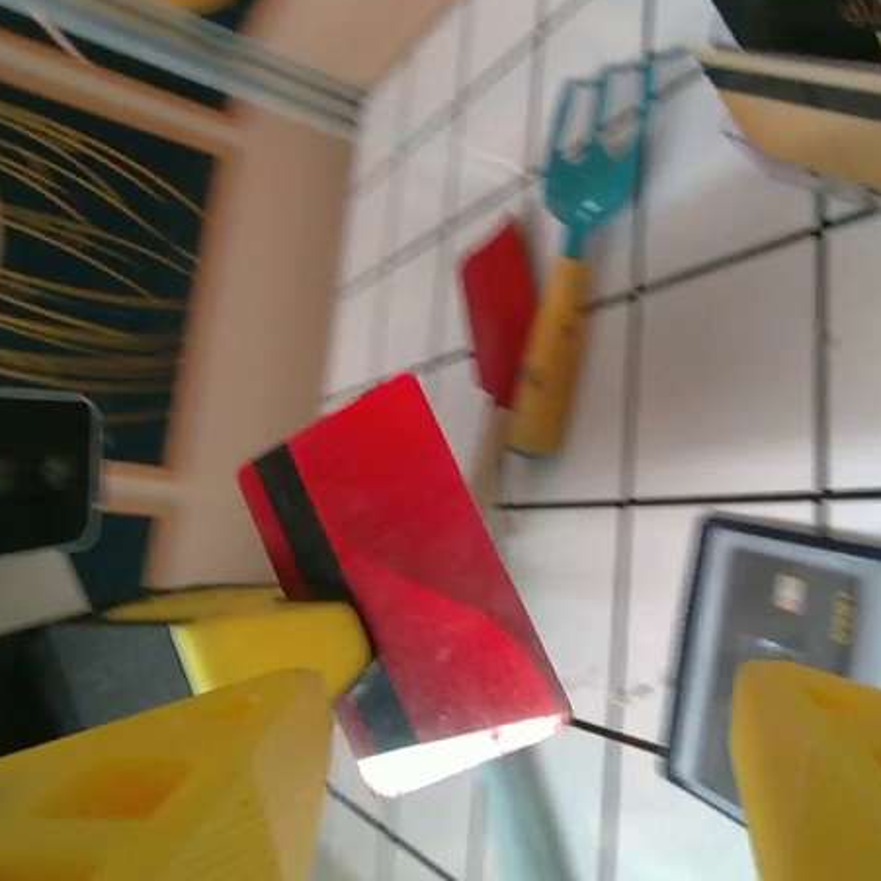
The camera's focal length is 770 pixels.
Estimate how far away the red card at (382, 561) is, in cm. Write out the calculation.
Real size ≈ 8.5 cm
Edges: (317, 420), (477, 763)
Apparent size = √((477 - 317)² + (763 - 420)²) = 378 px
Distance = focal length × real size / apparent size = 770 × 8.5 / 378 = 17.3 cm
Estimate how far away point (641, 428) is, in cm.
34.9
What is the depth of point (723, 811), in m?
0.27
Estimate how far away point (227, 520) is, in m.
0.70
